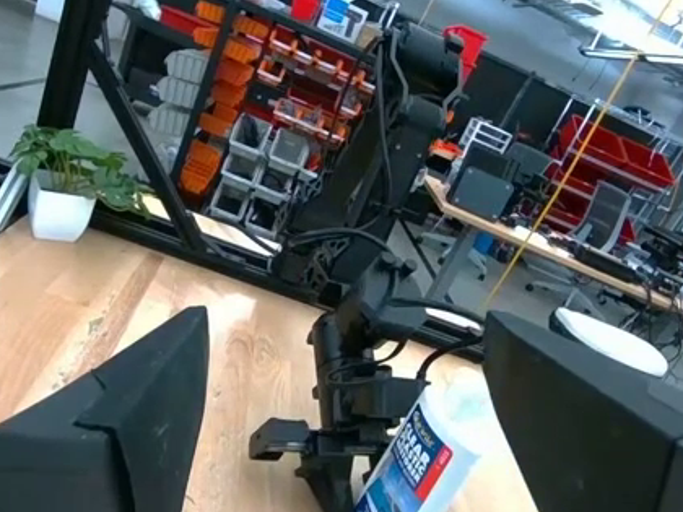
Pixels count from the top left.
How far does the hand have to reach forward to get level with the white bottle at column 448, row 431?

188 mm.

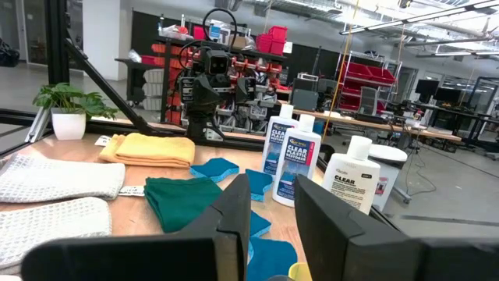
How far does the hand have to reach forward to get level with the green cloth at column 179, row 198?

261 mm.

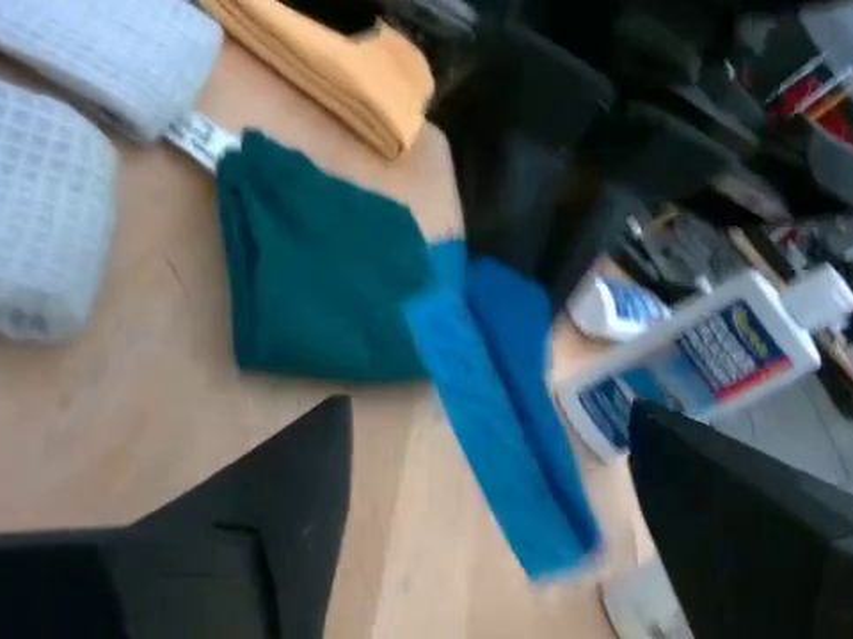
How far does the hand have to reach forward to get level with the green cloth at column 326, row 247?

176 mm.

